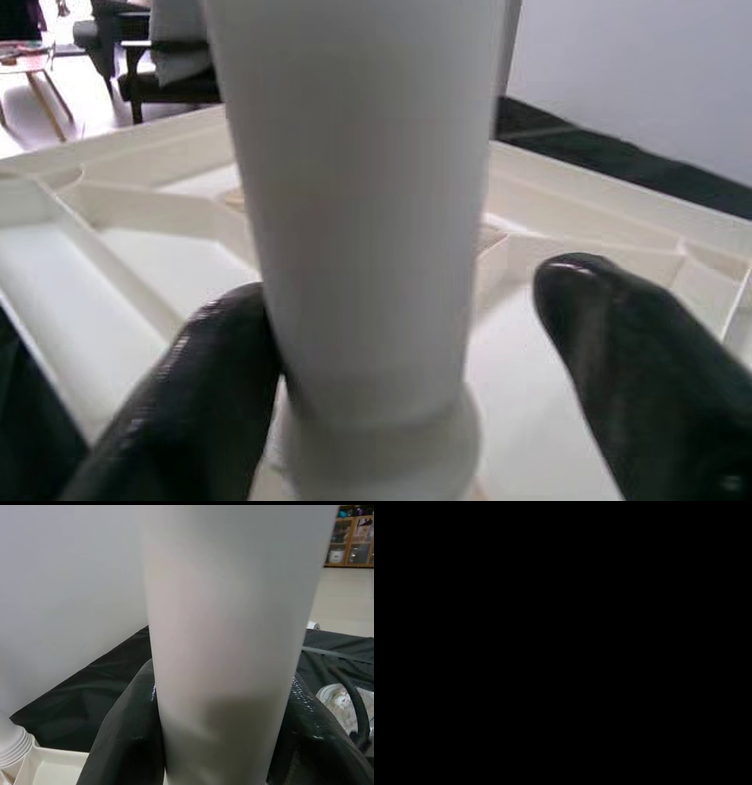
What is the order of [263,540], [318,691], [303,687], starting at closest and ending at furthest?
[263,540]
[303,687]
[318,691]

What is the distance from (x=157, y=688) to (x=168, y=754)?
0.76 inches

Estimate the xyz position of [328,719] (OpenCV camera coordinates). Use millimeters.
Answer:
(35, 19, 59)

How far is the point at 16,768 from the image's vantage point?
0.305m

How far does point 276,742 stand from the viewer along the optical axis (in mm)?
63

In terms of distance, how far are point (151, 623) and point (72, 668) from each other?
1.977 feet

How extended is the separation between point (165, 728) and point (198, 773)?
0.049 ft

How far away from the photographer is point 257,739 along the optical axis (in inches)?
2.27

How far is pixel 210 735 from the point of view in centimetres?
5.6

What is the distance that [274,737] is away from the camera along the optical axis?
6.1cm

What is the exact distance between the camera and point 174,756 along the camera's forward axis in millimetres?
63

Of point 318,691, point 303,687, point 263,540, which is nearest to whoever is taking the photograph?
point 263,540

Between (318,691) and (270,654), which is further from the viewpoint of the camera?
(318,691)

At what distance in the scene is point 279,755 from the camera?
0.062 m

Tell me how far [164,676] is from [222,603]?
0.072ft

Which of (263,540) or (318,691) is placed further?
(318,691)

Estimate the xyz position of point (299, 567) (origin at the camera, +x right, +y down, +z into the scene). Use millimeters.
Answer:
(23, -16, 50)

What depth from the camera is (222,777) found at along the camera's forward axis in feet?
0.197

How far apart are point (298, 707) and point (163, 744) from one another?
0.037m

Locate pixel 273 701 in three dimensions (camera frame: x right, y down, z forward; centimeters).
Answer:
(2.0, 1.3, 5.6)

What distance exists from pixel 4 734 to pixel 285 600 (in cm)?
35.7

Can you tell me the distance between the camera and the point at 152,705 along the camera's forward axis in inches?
2.43

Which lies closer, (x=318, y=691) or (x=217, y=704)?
(x=217, y=704)
